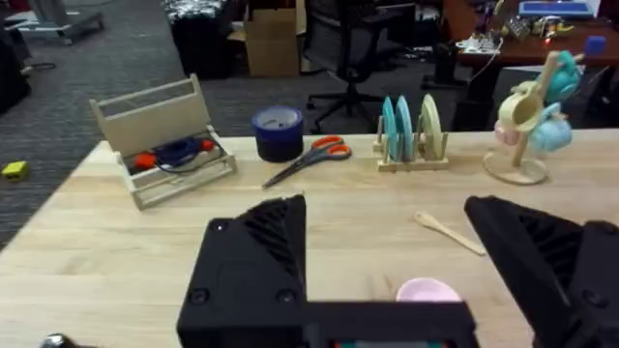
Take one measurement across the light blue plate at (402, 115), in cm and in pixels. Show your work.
Actual size ≈ 11.5 cm
Edges: (400, 96), (410, 161)
Size in pixels = √((410 - 400)² + (161 - 96)²) = 66 px
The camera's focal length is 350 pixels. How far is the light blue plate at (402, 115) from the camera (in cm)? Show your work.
Depth = focal length × actual size / size in pixels = 350 × 11.5 / 66 = 61.0 cm
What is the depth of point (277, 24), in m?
2.953
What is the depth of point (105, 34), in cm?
462.7
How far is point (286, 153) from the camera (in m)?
0.677
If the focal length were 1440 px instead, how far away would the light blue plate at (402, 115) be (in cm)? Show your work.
Depth = focal length × actual size / size in pixels = 1440 × 11.5 / 66 = 250.9 cm
